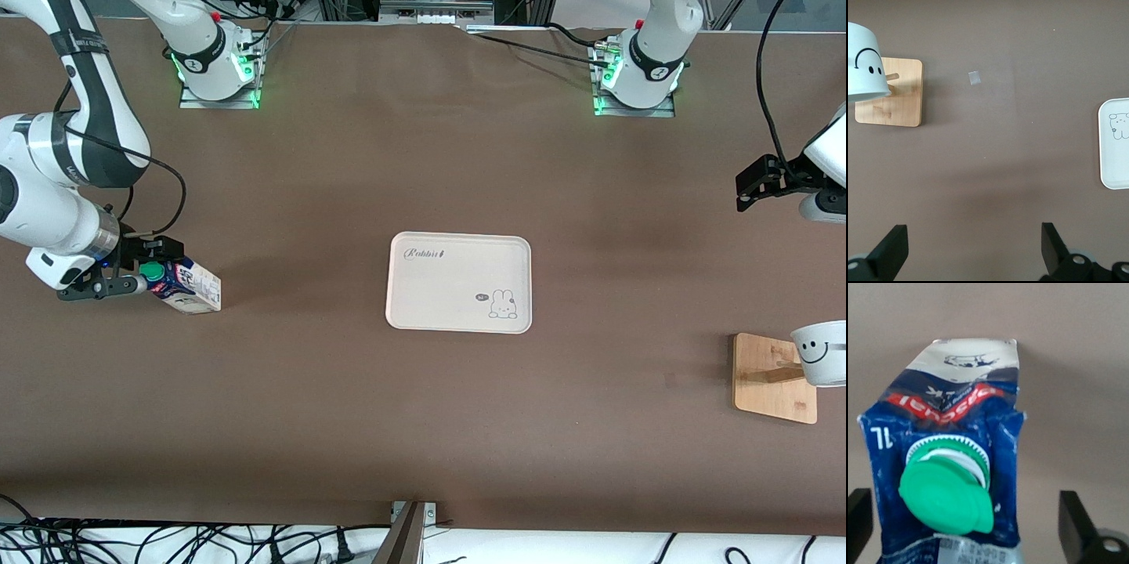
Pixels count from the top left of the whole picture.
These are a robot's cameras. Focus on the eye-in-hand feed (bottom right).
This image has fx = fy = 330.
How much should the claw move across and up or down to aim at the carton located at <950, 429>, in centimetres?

0.5 cm to the left, then 4.5 cm up

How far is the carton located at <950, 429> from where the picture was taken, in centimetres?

12.5 cm

